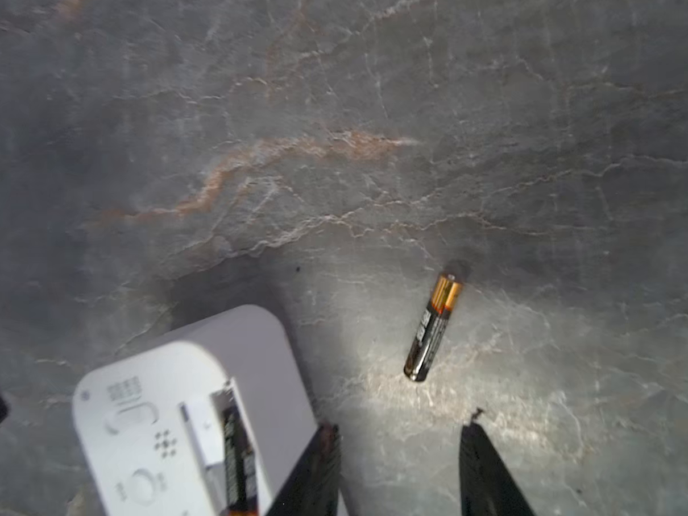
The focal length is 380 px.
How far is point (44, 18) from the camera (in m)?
0.193
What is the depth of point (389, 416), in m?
0.170
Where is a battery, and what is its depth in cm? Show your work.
Position in the image: (447, 287)
Edges: (411, 379), (452, 274)
Apparent size = sqrt((452 - 411)^2 + (379 - 274)^2) = 113 px
Physical size ≈ 4.4 cm
Distance = focal length * physical size / apparent size = 380 * 4.4 / 113 = 14.8 cm
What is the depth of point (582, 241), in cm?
14.6
